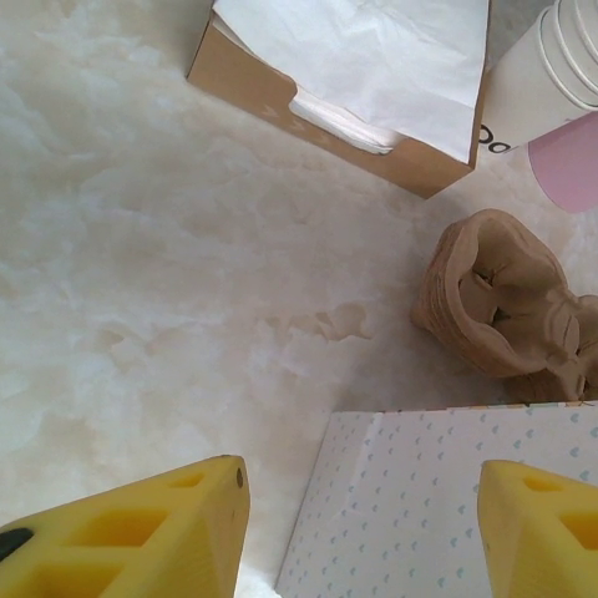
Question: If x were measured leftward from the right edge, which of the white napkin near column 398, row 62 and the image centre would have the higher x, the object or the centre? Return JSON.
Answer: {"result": "the centre"}

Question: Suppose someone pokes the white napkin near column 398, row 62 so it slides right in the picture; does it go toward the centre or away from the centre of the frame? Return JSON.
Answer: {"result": "away from the centre"}

